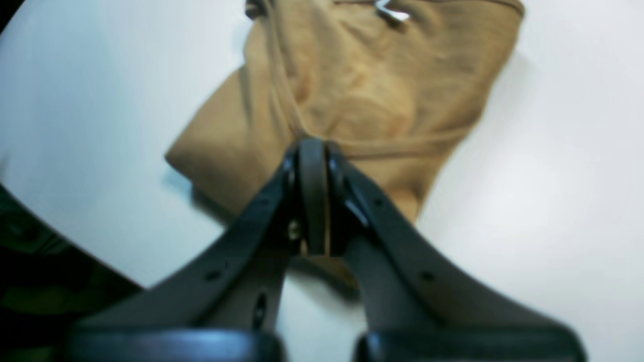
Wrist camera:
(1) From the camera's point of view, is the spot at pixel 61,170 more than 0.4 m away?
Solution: No.
